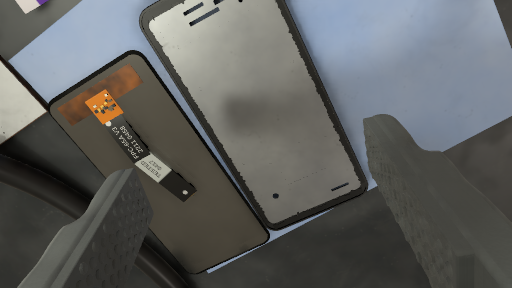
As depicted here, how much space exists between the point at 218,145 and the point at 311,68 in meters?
0.072

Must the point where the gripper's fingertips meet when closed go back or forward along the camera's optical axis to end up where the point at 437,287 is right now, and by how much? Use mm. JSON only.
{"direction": "back", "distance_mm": 61}

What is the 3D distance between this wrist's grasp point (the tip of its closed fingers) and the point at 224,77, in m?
0.084

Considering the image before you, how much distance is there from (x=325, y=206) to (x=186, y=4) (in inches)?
5.94

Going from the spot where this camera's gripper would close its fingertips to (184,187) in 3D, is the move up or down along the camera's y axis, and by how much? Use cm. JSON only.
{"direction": "down", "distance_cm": 2.1}

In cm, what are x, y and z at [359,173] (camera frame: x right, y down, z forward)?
(6.6, 1.9, 24.1)

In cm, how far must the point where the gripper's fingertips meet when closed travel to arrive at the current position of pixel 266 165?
9.4

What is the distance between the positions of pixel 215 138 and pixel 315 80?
6.8 centimetres

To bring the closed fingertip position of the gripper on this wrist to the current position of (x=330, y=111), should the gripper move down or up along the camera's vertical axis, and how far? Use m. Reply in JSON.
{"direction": "up", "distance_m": 0.027}

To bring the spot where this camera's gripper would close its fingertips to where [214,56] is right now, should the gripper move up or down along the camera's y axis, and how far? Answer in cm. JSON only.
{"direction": "up", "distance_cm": 5.6}

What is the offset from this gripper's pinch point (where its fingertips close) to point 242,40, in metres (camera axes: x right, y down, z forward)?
(-0.006, -0.064, 0.060)

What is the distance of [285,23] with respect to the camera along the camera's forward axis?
20.2 cm

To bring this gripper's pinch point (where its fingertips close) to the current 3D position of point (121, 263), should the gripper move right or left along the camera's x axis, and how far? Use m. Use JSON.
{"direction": "left", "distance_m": 0.040}

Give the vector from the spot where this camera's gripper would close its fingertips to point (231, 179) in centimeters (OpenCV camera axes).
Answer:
(-1.5, 1.5, 10.3)

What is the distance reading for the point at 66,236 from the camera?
10.8cm

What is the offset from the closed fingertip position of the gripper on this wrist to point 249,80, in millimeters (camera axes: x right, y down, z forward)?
(-2, -44, 69)

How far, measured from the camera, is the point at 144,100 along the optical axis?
224 millimetres

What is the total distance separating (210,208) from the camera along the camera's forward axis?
0.258 meters

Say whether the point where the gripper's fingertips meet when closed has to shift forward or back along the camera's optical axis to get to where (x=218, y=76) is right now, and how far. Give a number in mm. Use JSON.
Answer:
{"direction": "forward", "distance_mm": 68}

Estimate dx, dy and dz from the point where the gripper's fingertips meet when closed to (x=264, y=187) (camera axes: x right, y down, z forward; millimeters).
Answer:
(7, 20, 100)
